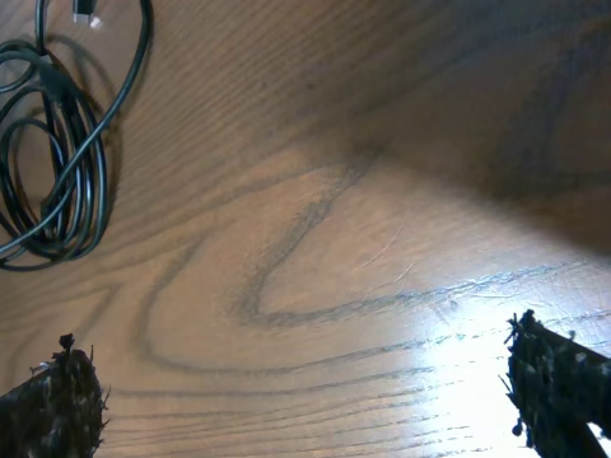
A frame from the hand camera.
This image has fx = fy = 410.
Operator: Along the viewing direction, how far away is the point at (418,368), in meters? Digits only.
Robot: 0.172
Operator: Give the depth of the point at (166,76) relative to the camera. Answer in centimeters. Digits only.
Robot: 22.0
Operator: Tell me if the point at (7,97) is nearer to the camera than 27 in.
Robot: yes
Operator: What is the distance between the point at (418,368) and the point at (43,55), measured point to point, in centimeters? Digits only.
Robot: 29.9
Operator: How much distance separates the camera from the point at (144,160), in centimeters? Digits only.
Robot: 23.7
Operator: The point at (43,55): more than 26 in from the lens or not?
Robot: no
